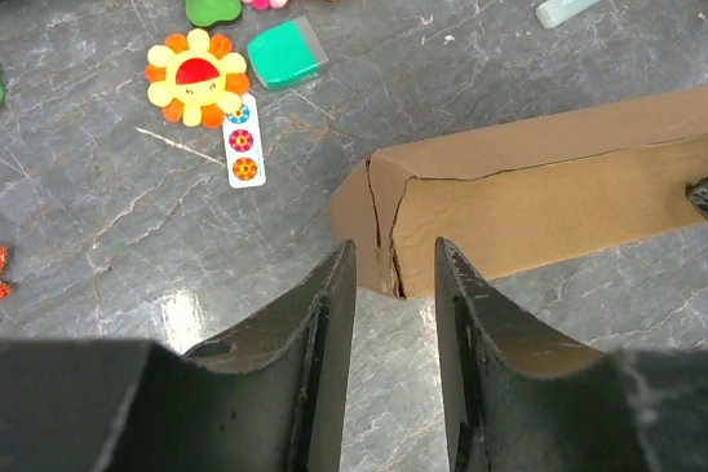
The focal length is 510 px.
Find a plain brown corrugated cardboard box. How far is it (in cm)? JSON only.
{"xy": [535, 192], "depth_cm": 22.7}
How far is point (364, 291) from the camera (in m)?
0.381
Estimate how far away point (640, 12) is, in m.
0.478
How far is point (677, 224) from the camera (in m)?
0.244
